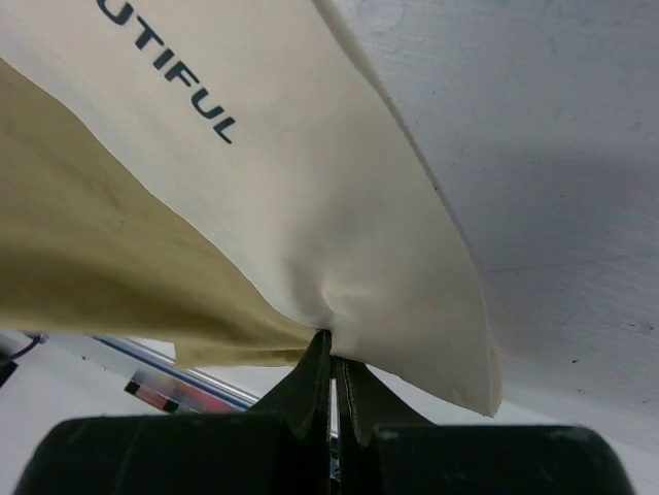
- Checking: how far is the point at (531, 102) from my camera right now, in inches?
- 2.0 inches
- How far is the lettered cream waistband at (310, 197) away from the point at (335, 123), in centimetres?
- 2.1 centimetres
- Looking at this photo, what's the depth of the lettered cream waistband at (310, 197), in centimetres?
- 8.5 centimetres
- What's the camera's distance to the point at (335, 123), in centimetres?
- 6.7 centimetres
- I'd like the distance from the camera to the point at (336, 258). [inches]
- 3.9 inches
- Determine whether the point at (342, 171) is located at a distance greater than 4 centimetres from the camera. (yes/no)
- yes
